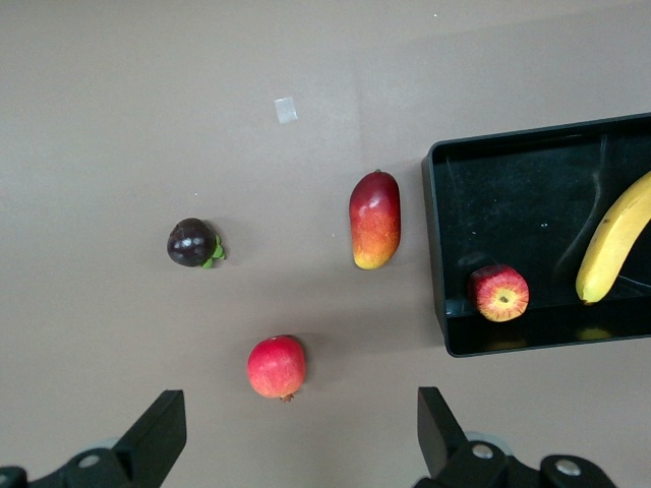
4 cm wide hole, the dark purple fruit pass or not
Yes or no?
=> No.
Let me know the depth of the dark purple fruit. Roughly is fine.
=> Roughly 49 cm.
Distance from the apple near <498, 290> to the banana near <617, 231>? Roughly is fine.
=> Roughly 17 cm.
